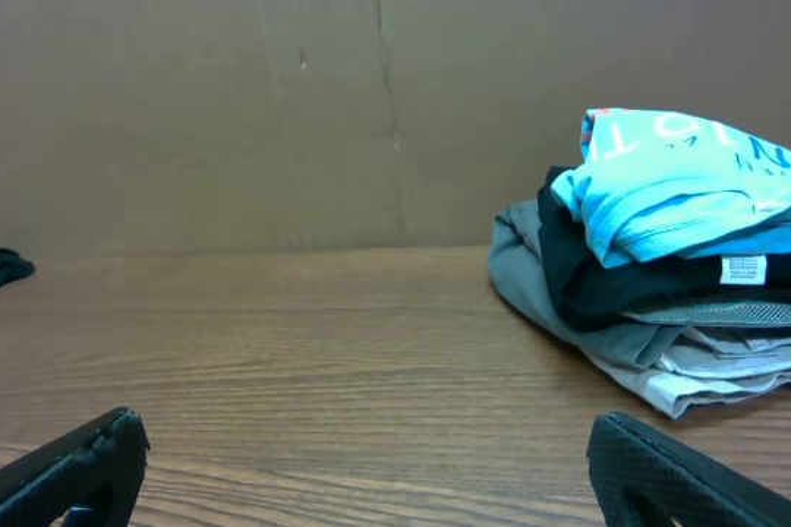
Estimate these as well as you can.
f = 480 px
Hey, is the white tag located at (743, 268) within 600 mm of your fingertips right now?
(a) Yes
(b) No

a

Compared with the jaws, is the light blue T-shirt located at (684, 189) on the left or the right?
(a) left
(b) right

b

how far in front of the tool tip is the light blue T-shirt, along the approach
(a) 242 mm
(b) 1021 mm
(c) 497 mm
(d) 118 mm

a

